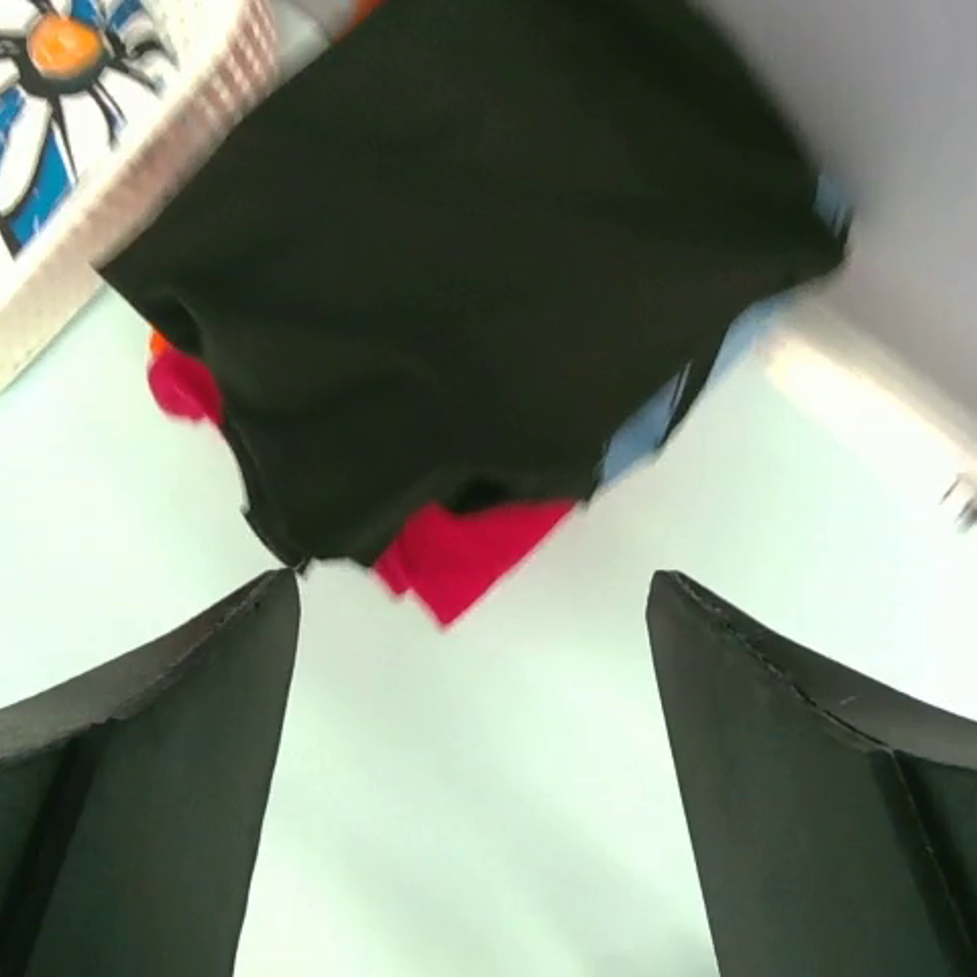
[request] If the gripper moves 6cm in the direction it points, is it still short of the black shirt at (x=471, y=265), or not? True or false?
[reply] true
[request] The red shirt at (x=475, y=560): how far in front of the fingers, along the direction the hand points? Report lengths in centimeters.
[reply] approximately 12.1cm
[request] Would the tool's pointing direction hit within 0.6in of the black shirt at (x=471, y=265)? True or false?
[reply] false
